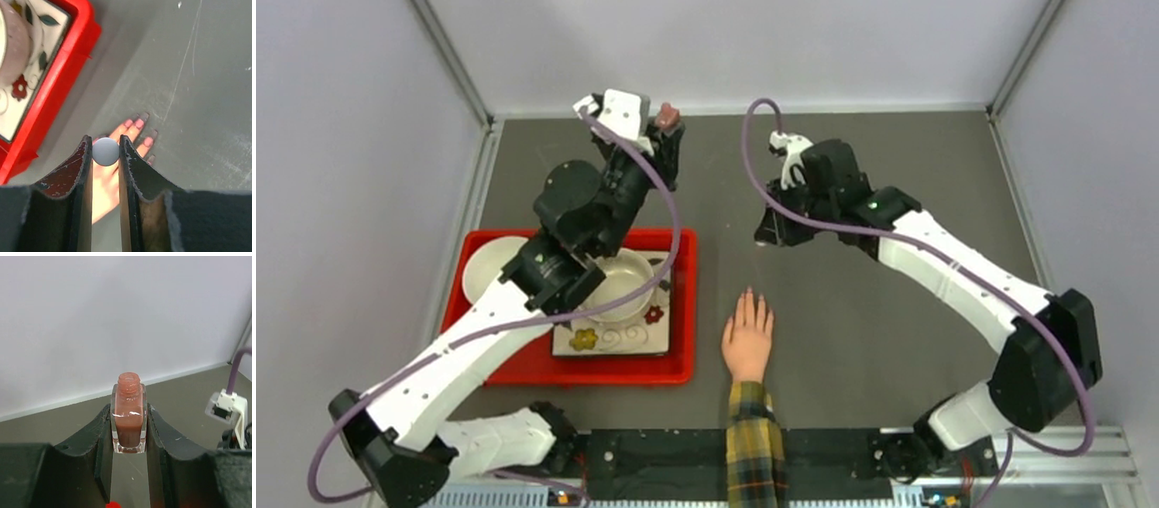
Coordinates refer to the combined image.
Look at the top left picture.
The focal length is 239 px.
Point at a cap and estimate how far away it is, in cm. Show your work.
Position in the image: (106, 152)
Endpoints: (105, 137), (105, 166)
Span in the image = 166 - 137 = 29 px
True span ≈ 1.6 cm
Depth = focal length * true span / span in the image = 239 * 1.6 / 29 = 13.2 cm
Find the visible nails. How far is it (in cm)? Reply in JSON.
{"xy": [139, 123], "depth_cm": 30.9}
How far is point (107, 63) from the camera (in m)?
0.33
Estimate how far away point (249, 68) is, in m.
0.27
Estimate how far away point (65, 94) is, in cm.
34.6
